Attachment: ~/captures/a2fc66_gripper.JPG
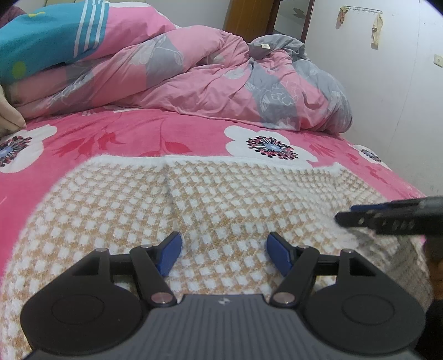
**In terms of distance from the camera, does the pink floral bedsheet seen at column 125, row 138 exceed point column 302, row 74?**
no

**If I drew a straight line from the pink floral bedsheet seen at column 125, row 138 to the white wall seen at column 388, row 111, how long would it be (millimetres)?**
1724

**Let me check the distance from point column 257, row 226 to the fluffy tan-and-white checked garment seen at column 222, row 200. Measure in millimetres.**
38

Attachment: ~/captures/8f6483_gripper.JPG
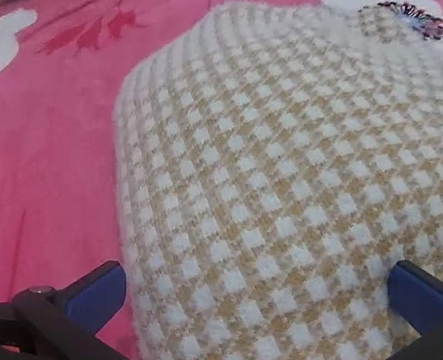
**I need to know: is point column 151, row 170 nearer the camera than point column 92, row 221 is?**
yes

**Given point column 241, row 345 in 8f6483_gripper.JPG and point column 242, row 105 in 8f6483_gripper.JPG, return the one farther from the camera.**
point column 242, row 105 in 8f6483_gripper.JPG

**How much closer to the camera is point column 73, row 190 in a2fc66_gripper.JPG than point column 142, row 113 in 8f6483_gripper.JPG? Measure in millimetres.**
82

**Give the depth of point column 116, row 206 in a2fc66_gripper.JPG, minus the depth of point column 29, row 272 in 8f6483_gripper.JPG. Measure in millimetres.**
-62

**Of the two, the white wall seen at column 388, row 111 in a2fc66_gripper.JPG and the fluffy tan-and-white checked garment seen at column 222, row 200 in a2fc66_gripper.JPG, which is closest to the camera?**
fluffy tan-and-white checked garment

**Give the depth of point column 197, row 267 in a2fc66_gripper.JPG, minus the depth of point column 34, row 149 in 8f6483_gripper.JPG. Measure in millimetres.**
-165

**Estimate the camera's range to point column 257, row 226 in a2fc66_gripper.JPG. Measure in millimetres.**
154

